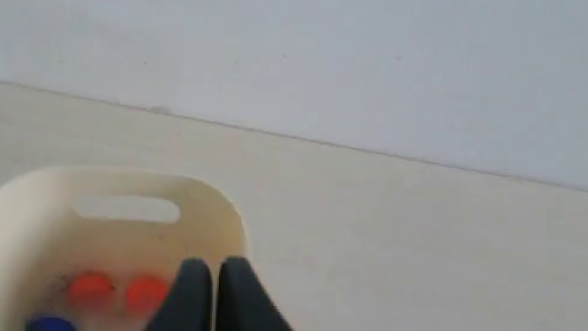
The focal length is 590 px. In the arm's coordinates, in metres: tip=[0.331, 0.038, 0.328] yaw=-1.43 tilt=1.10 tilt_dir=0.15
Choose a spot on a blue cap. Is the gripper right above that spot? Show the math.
Blue cap: pixel (50, 330)
Spot straight below the gripper: below the image
Error right in the image ≈ -0.129 m
Error up in the image ≈ 0.143 m
Image right, in the arm's axes = (cos(yaw), sin(yaw)) = (cos(-1.43), sin(-1.43)) = (0.140, -0.990)
Image up, in the arm's axes = (-sin(yaw), cos(yaw)) = (0.990, 0.140)
Move = error right × image right + error up × image up = -0.129 × (0.140, -0.990) + 0.143 × (0.990, 0.140) = (0.124, 0.148) m
Target = tip + move = (0.331, 0.038) + (0.124, 0.148) = (0.455, 0.186) m
Length of the move = √(0.124² + 0.148²) = 0.193 m
Lined up (within 0.02 m)? 0.193 ≥ 0.02, so no
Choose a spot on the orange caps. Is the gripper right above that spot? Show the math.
Orange caps: pixel (89, 288)
Spot straight below the gripper: below the image
Error right in the image ≈ -0.107 m
Error up in the image ≈ 0.181 m
Image right, in the arm's axes = (cos(yaw), sin(yaw)) = (cos(-1.43), sin(-1.43)) = (0.140, -0.990)
Image up, in the arm's axes = (-sin(yaw), cos(yaw)) = (0.990, 0.140)
Move = error right × image right + error up × image up = -0.107 × (0.140, -0.990) + 0.181 × (0.990, 0.140) = (0.164, 0.131) m
Target = tip + move = (0.331, 0.038) + (0.164, 0.131) = (0.495, 0.169) m
Length of the move = √(0.164² + 0.131²) = 0.210 m
Lined up (within 0.02 m)? 0.210 ≥ 0.02, so no
